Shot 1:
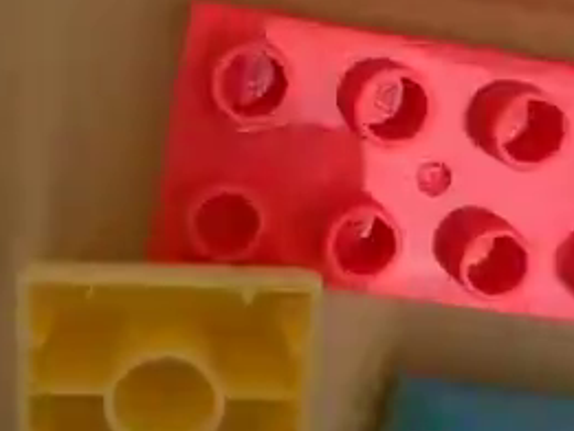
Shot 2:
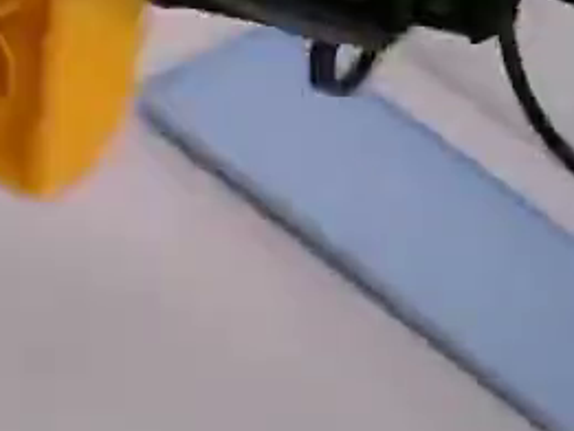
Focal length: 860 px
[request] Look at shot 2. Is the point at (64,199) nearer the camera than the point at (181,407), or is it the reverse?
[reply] the point at (181,407)
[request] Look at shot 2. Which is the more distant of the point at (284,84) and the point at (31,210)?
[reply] the point at (284,84)
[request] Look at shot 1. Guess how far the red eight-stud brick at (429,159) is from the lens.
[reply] 10.5 cm
